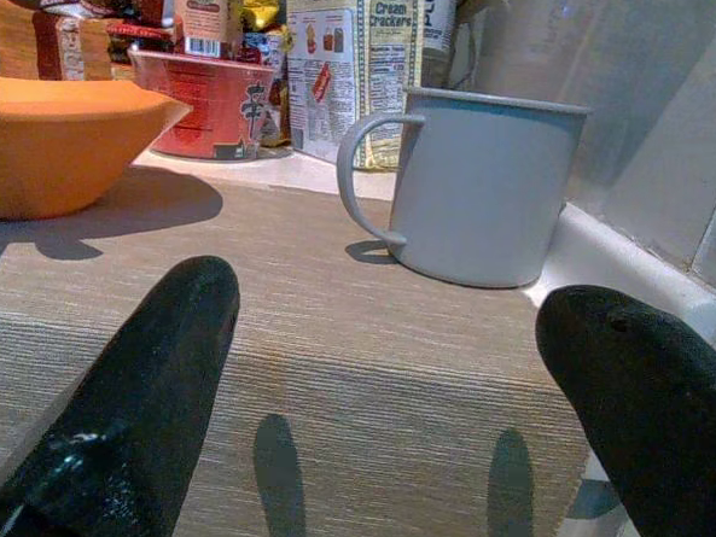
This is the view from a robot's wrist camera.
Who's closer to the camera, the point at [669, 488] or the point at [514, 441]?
the point at [669, 488]
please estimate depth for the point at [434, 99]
approximately 7.9 inches
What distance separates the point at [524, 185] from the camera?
approximately 7.9 inches
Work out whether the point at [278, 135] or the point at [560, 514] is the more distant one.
the point at [278, 135]
